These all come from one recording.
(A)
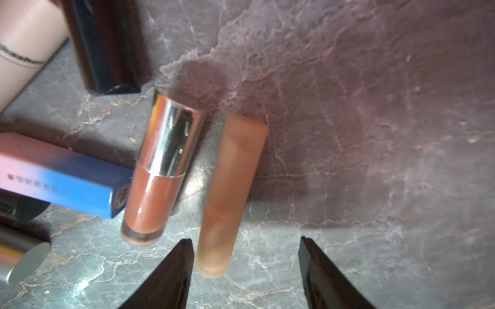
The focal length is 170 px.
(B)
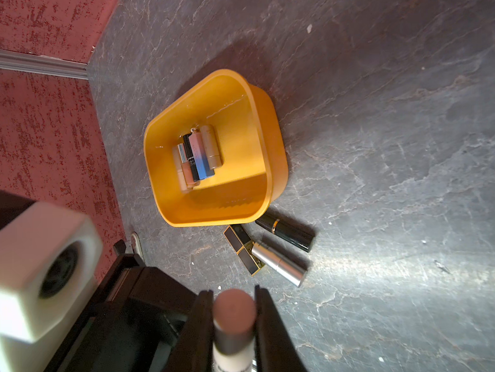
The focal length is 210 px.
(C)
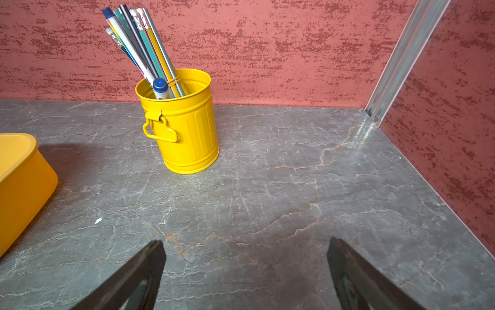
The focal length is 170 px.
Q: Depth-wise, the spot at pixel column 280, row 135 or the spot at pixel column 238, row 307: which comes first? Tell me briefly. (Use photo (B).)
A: the spot at pixel column 238, row 307
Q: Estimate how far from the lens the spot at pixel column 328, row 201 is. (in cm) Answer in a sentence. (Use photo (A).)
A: Its depth is about 10.2 cm.
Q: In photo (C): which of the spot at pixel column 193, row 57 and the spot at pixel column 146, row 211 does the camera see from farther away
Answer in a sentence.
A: The spot at pixel column 193, row 57 is further.
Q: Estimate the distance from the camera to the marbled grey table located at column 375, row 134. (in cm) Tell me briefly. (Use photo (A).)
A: Somewhere near 8.9 cm.
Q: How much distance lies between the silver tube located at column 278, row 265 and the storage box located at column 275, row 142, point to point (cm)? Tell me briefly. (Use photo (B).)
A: ~15.2 cm
